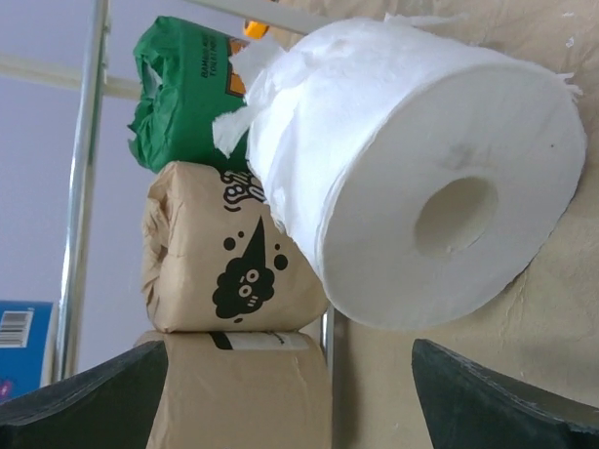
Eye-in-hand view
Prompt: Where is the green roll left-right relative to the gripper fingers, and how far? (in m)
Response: 0.06 meters left

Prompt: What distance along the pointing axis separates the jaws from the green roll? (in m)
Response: about 0.17 meters

